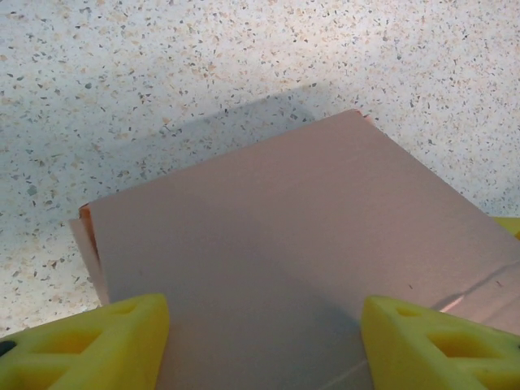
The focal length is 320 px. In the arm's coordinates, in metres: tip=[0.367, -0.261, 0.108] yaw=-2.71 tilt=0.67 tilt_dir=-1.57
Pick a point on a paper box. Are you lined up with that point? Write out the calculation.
Paper box: pixel (266, 241)
Where the gripper would land if it went straight down: (257, 306)
Error right in the picture ≈ 0.007 m
Error up in the picture ≈ 0.020 m
Picture right, in the arm's axes = (cos(yaw), sin(yaw)) = (cos(-2.71), sin(-2.71)) = (-0.908, -0.418)
Picture up, in the arm's axes = (-sin(yaw), cos(yaw)) = (0.418, -0.908)
Move = error right × picture right + error up × picture up = 0.007 × (-0.908, -0.418) + 0.020 × (0.418, -0.908) = (0.002, -0.021) m
Target = tip + move = (0.367, -0.261) + (0.002, -0.021) = (0.369, -0.282) m
Length of the move = √(0.002² + (-0.021)²) = 0.021 m
Lined up (within 0.02 m)? 0.021 ≥ 0.02, so no
